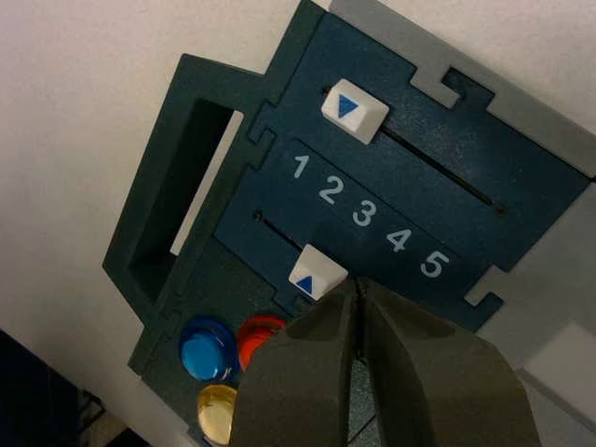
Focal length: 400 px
Find a twin white slider. Give the pixel, then the depth in inches.
Answer: <355, 111>, 5 inches
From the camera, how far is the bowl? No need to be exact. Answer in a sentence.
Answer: I can't spot any bowl.
Find the bottom slider and give the pixel.
Answer: <318, 272>
